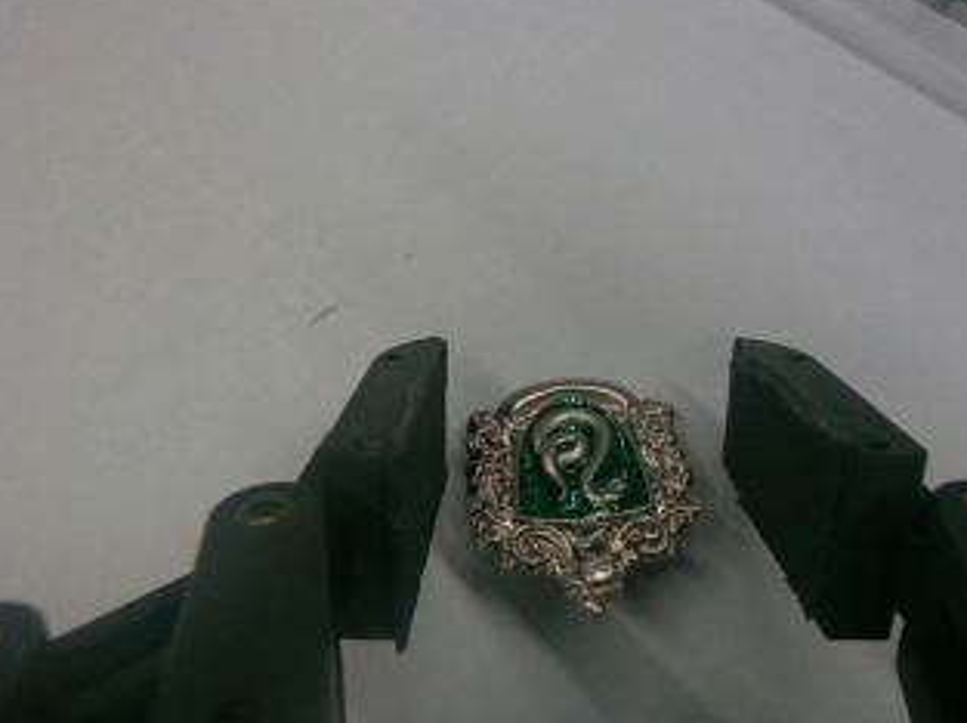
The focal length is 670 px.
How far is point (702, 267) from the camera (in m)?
0.126
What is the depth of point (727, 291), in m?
0.123
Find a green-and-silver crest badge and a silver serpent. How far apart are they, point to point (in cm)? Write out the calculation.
Green-and-silver crest badge: at (585, 505), depth ≈ 9.9 cm
Silver serpent: at (557, 443), depth ≈ 10.5 cm
Difference in the image plane ≈ 0.9 cm
Depth difference = 10.5 - 9.9 = 0.6 cm
Distance = √(difference in the image plane² + depth difference²) = √(0.9² + 0.6²) = 1.1 cm
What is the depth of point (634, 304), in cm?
12.3
